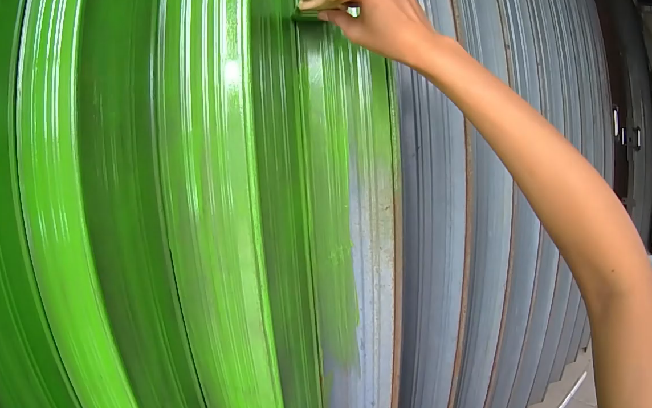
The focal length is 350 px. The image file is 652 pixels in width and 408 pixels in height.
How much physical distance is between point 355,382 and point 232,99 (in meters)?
0.39

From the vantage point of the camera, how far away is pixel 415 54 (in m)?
0.26

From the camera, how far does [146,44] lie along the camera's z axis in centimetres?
29.9

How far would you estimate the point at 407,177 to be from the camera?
51.5 cm

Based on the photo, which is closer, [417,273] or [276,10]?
[276,10]

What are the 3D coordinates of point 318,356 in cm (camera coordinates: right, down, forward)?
(-1.0, 20.2, 43.5)

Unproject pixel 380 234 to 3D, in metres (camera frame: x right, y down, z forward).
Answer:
(0.066, 0.037, 0.420)

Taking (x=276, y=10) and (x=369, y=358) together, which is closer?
(x=276, y=10)

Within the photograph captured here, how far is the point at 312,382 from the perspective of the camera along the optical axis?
426 millimetres

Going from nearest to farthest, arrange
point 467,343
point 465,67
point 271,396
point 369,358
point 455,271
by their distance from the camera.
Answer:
point 465,67, point 271,396, point 369,358, point 455,271, point 467,343

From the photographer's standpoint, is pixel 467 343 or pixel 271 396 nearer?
pixel 271 396

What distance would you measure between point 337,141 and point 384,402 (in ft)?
1.22

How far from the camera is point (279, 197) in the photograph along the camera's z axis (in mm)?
356

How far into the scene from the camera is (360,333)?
0.44m

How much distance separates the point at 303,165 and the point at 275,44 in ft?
0.47

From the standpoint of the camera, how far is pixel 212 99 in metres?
0.31

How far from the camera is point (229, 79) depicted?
30.2 cm

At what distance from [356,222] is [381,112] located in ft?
0.44

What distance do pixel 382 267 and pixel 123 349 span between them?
0.31 meters

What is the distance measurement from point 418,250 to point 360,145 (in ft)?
0.68

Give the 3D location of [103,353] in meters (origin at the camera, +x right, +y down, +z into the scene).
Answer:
(-0.202, 0.131, 0.250)

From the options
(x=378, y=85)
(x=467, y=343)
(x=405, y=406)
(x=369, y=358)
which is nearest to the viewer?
(x=378, y=85)

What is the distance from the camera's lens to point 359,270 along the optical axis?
16.77 inches
